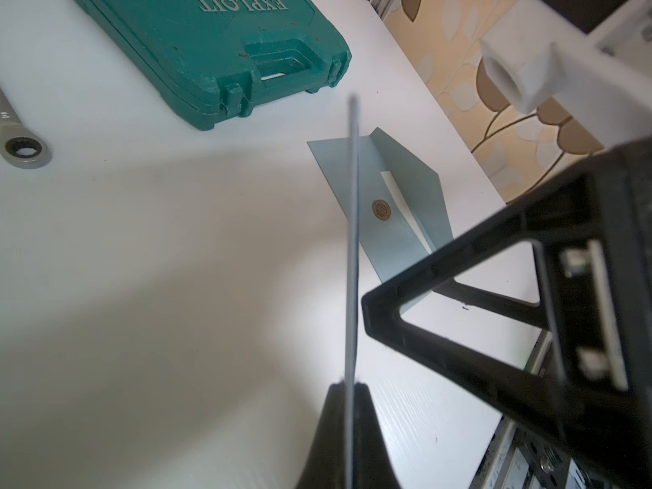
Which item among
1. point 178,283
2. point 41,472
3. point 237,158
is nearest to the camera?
point 41,472

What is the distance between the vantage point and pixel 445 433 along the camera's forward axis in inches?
9.92

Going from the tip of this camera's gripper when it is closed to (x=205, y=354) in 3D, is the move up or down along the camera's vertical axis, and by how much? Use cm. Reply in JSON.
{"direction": "down", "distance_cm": 2.2}

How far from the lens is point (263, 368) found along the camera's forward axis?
0.692ft

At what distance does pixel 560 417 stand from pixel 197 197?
0.259m

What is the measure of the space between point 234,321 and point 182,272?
5.2 centimetres

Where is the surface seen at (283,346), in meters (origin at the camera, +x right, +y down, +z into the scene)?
(-0.033, 0.077, 0.223)

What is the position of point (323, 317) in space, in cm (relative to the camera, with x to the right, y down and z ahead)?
(-0.1, 6.2, 24.8)

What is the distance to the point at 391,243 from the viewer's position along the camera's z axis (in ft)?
1.058

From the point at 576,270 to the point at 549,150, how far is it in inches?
23.66

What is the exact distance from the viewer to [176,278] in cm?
21.1

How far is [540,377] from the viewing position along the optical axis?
73 mm

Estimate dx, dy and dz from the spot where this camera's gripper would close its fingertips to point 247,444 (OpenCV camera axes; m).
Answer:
(-0.060, 0.076, 0.093)

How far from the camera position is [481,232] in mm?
83

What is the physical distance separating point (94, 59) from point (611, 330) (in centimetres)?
37.3

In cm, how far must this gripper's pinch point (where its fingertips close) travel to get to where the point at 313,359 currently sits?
14.1

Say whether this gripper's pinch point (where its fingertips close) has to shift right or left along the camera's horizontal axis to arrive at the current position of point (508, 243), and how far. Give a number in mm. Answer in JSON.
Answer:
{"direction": "right", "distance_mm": 46}

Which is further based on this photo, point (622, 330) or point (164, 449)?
point (164, 449)

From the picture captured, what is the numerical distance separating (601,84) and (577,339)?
9.4 centimetres

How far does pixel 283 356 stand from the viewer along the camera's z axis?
221 millimetres

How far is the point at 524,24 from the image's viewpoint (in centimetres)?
10.8

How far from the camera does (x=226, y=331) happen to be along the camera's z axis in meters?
0.211

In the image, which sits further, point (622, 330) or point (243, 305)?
point (243, 305)

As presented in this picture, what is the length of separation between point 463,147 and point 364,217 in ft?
1.122

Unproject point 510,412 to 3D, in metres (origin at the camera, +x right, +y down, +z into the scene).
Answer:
(0.053, 0.045, 0.074)

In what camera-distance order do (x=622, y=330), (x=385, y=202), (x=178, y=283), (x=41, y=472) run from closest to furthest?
(x=622, y=330) < (x=41, y=472) < (x=178, y=283) < (x=385, y=202)
